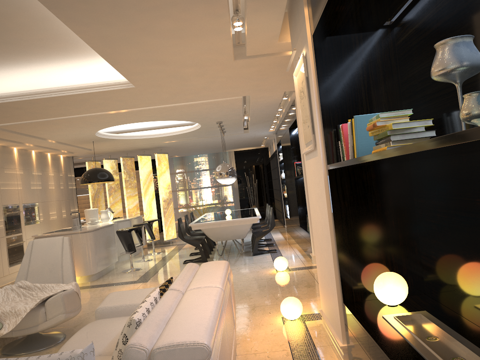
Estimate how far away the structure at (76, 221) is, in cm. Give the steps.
Edges: (74, 211), (76, 229)
True size ≈ 33.7 cm
Size in the image = √((76 − 74)² + (229 − 211)²) = 18 px
Focal length ≈ 420 px
Depth = focal length × true size ÷ size in the image = 420 × 33.7 ÷ 18 = 786.3 cm
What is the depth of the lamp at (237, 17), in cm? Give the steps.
Edges: (237, 9), (237, 27)
True size ≈ 14.7 cm
Size in the image = 27 − 9 = 18 px
Depth = focal length × true size ÷ size in the image = 420 × 14.7 ÷ 18 = 343.0 cm
